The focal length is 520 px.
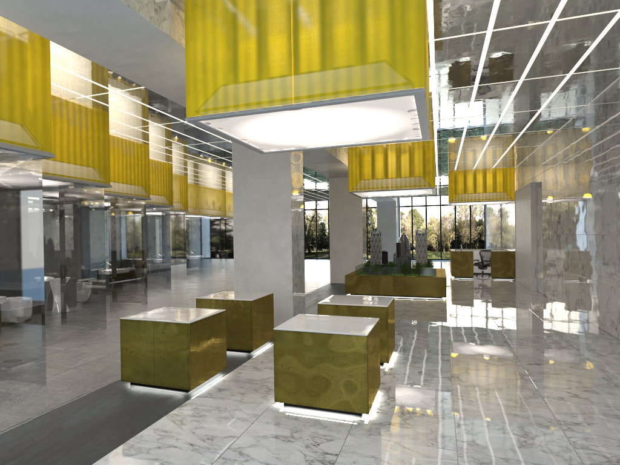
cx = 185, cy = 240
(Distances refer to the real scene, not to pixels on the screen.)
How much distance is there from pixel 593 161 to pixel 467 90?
4369 mm

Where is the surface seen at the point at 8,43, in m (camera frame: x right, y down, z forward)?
(-2.68, -3.02, 7.93)

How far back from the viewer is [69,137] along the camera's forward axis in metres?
12.6

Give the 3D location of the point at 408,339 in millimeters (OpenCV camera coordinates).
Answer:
(5258, 2328, 12153)

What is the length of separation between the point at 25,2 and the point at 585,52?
1045 cm

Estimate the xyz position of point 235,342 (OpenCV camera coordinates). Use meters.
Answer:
(1.07, 2.16, 10.86)

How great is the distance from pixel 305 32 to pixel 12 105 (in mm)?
4465

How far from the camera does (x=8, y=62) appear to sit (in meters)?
7.91

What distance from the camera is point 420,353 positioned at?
420 inches

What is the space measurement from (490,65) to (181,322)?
8.32 m

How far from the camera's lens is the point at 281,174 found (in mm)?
13504

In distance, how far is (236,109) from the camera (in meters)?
6.98

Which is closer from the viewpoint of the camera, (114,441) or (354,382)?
(114,441)

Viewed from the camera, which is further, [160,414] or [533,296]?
[533,296]

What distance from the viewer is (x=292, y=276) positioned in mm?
13422

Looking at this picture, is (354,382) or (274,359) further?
(274,359)

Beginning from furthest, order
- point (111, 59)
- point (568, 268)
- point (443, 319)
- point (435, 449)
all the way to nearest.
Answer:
point (568, 268) → point (443, 319) → point (111, 59) → point (435, 449)

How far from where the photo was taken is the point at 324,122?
25.0 ft

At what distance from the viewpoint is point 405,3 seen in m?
6.03

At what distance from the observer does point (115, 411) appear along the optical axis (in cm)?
740

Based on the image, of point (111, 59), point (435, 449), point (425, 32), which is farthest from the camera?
point (111, 59)

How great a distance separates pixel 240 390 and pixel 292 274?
5710 millimetres

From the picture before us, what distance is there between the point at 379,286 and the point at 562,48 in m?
11.9
